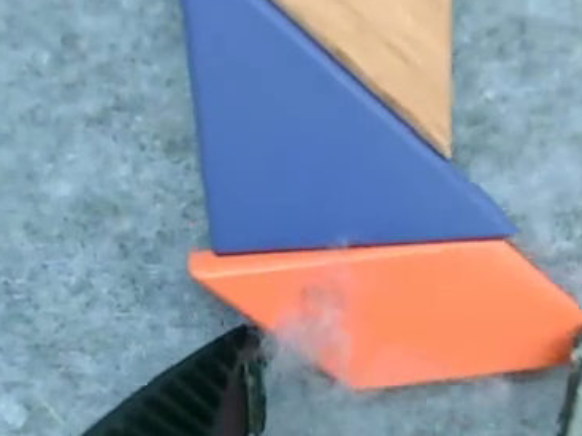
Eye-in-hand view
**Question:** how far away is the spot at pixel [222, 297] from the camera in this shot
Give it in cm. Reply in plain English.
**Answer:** Close to 11.2 cm.

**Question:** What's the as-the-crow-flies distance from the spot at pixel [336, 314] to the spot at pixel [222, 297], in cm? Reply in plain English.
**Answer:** The distance is about 1.8 cm.

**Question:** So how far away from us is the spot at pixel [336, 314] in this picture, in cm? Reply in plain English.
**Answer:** I'd say 11.1 cm.

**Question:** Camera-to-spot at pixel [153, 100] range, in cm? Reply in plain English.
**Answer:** 10.9 cm from the camera.

